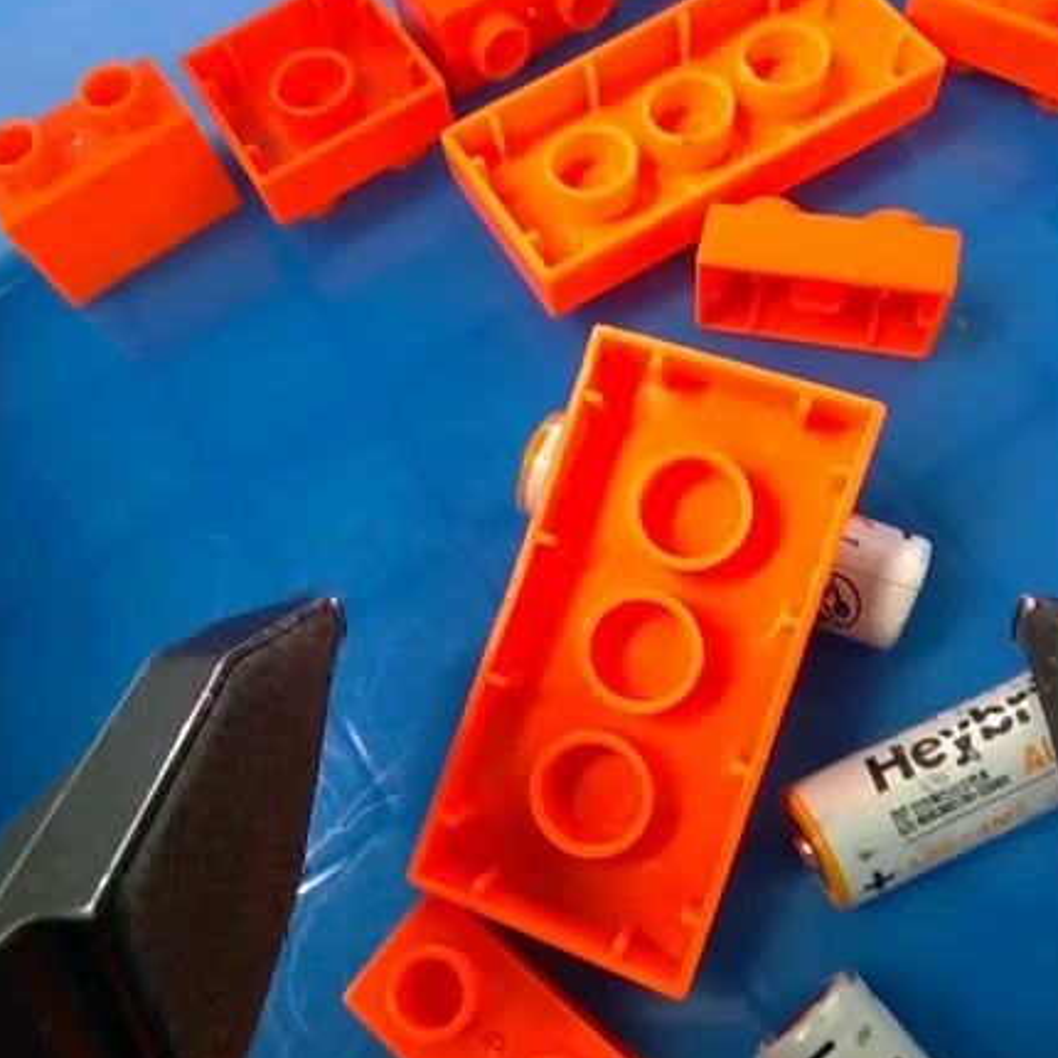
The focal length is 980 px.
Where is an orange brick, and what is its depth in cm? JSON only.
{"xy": [104, 183], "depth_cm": 15.2}
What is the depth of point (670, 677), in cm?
10.8
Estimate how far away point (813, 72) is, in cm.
14.2
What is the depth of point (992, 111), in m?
0.154
